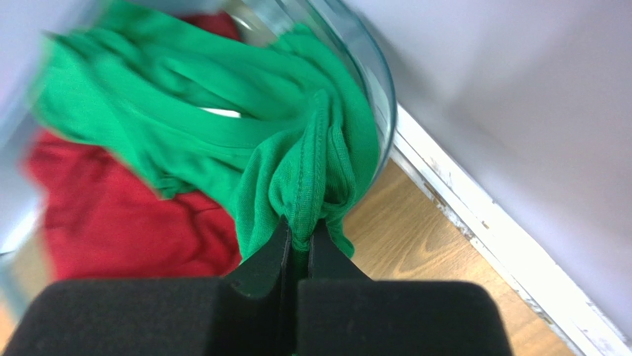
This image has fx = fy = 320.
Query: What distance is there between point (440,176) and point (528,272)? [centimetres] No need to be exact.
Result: Approximately 9 cm
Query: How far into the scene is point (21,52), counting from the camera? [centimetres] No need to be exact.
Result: Approximately 25 cm
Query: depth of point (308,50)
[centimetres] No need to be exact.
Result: Approximately 20 cm
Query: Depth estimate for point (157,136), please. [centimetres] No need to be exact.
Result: Approximately 23 cm
